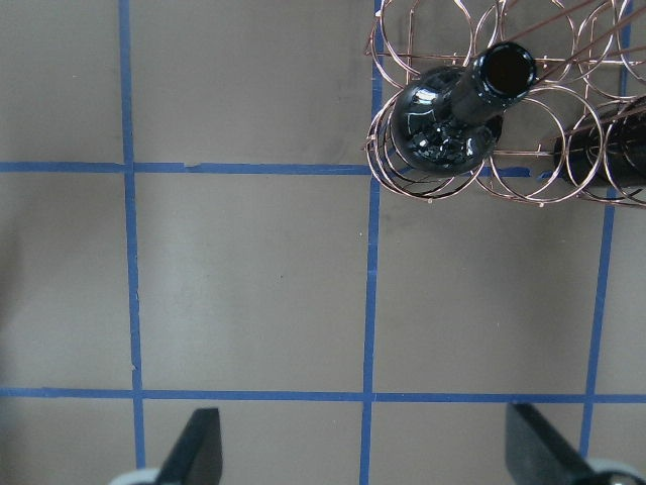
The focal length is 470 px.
The point at x=519, y=467 and the point at x=543, y=171: which is further from the camera? Answer: point at x=543, y=171
From where this photo was taken, how far away is the point at x=2, y=256, in inches? Answer: 19
Estimate how far from the lens the point at x=115, y=395 is. (Unit: inches) Answer: 20
How long would a straight line from the point at x=543, y=171 to the point at x=211, y=222 be, in inches? Answer: 13
How far away does the point at x=251, y=23 sit from the point where this was shot, in inches? Answer: 17
depth from camera for the point at x=48, y=189
(Unit: inches) Answer: 18
Along the viewing direction, how far away is the point at x=211, y=222, in inches? Answer: 18
